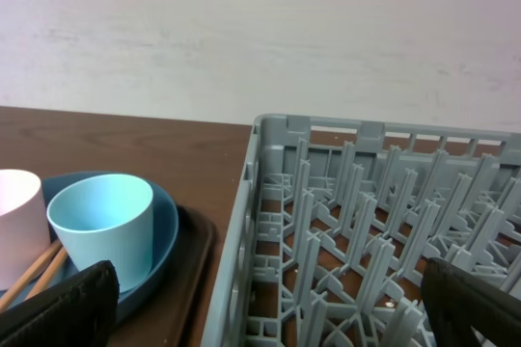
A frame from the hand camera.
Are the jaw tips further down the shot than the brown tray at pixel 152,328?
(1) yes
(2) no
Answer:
2
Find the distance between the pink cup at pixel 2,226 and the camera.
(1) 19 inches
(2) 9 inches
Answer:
2
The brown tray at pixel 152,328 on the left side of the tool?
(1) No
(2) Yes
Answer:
2
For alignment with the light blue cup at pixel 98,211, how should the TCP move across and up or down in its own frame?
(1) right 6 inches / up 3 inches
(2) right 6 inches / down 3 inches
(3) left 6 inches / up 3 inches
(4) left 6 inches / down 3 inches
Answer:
4
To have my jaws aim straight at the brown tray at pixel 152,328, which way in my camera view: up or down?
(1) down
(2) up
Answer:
1
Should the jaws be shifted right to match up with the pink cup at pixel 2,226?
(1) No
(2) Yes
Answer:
1
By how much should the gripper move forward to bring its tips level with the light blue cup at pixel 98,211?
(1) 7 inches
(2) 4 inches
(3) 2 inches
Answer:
1
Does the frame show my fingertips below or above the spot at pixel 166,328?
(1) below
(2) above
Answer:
2
